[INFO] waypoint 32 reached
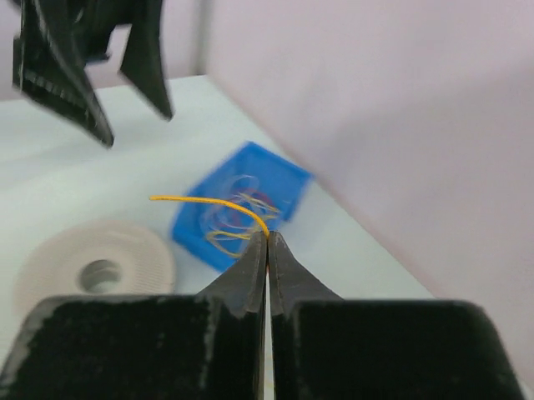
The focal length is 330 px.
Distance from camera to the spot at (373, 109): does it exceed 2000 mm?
No

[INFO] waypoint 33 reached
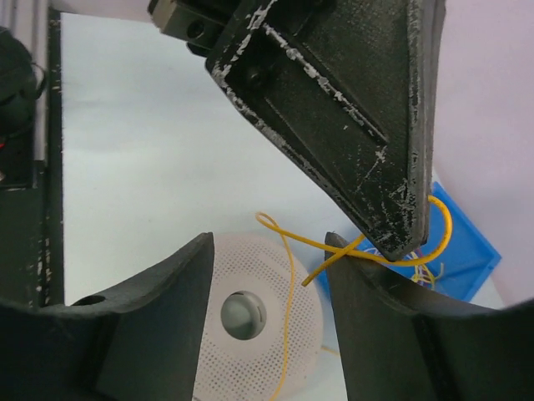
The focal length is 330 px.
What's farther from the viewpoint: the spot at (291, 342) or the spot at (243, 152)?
The spot at (243, 152)

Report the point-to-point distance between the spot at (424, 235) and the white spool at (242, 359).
310 mm

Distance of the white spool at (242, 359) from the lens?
350 mm

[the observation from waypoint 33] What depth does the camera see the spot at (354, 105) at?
95 mm

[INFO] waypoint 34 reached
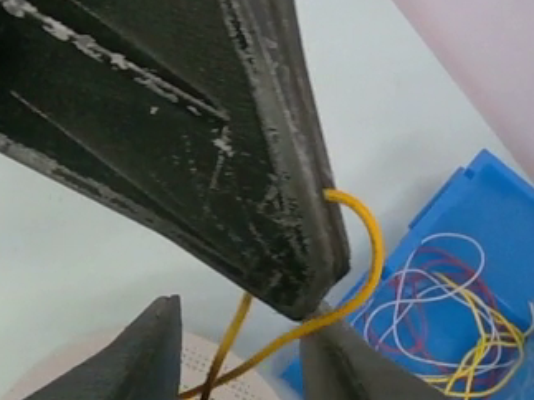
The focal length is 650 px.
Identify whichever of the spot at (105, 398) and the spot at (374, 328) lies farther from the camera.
The spot at (374, 328)

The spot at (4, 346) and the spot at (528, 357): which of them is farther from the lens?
The spot at (528, 357)

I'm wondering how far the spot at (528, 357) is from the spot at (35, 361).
387 mm

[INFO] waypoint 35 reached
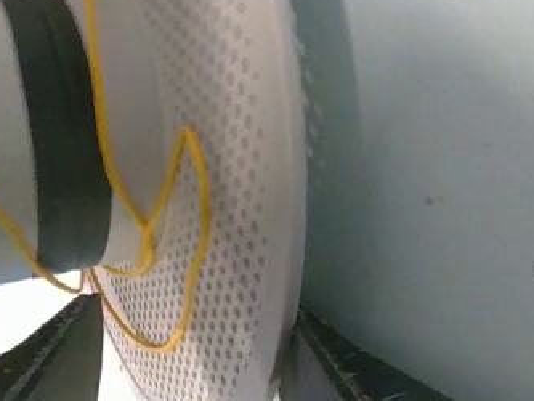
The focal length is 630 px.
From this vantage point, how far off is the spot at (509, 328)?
100 mm

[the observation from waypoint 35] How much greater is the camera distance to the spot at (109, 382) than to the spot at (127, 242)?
122 mm

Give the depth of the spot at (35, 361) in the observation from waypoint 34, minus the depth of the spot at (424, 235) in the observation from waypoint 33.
345 mm

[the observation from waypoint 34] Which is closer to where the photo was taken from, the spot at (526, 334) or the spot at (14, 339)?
The spot at (14, 339)

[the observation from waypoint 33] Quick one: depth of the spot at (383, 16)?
85 mm

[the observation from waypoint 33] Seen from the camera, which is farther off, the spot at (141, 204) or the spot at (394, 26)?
The spot at (141, 204)

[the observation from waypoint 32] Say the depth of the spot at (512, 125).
473 mm

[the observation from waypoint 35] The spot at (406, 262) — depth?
115 mm

